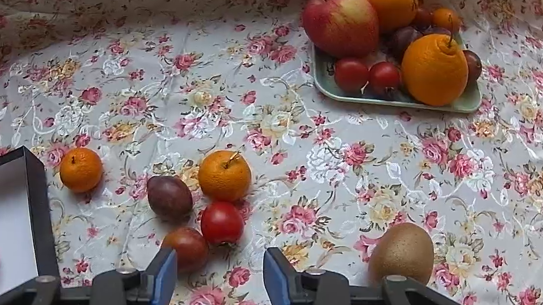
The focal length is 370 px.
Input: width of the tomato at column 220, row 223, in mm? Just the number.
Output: 33
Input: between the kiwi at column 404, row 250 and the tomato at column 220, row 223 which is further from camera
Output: tomato
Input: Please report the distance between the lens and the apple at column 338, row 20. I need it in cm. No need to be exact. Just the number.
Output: 31
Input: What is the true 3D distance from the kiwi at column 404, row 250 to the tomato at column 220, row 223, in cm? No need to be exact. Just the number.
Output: 14
